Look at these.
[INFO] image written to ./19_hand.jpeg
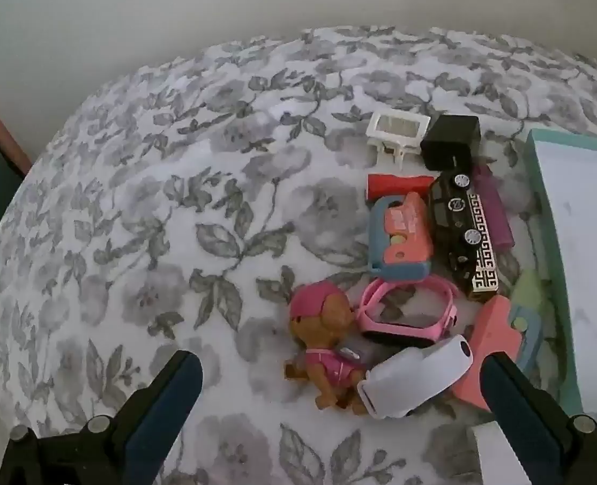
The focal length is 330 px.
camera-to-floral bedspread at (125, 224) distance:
325 mm
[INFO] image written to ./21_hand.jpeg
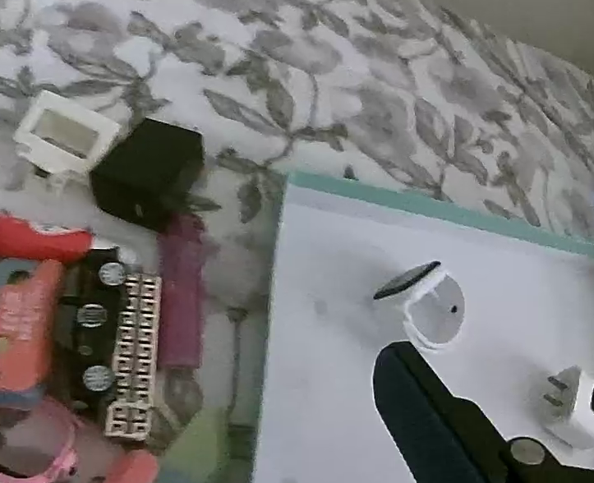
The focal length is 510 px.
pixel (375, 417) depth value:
253 mm
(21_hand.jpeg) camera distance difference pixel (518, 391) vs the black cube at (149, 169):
51 mm
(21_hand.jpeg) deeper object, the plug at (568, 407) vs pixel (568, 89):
pixel (568, 89)
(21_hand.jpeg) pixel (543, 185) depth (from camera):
392 mm
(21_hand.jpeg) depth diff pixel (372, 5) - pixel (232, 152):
130 mm
